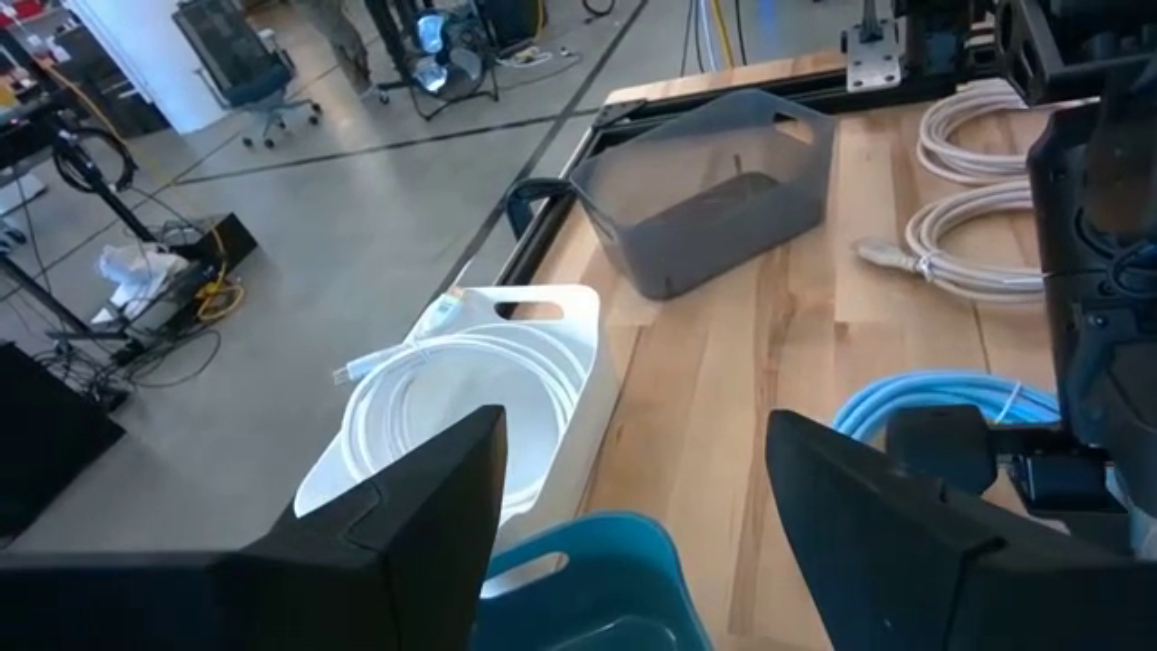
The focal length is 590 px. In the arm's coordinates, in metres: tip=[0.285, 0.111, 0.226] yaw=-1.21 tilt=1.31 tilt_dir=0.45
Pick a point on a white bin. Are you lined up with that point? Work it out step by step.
White bin: pixel (543, 362)
Spot straight below the gripper: below the image
Error right in the image ≈ -0.089 m
Error up in the image ≈ 0.235 m
Image right, in the arm's axes = (cos(yaw), sin(yaw)) = (cos(-1.21), sin(-1.21)) = (0.353, -0.936)
Image up, in the arm's axes = (-sin(yaw), cos(yaw)) = (0.936, 0.353)
Move = error right * image right + error up * image up = -0.089 * (0.353, -0.936) + 0.235 * (0.936, 0.353) = (0.189, 0.166) m
Goal = tip + move = (0.285, 0.111) + (0.189, 0.166) = (0.474, 0.277) m
Distance to move = sqrt(0.189^2 + 0.166^2) = 0.252 m
Lined up (within 0.02 m)? 0.252 >= 0.02, so no
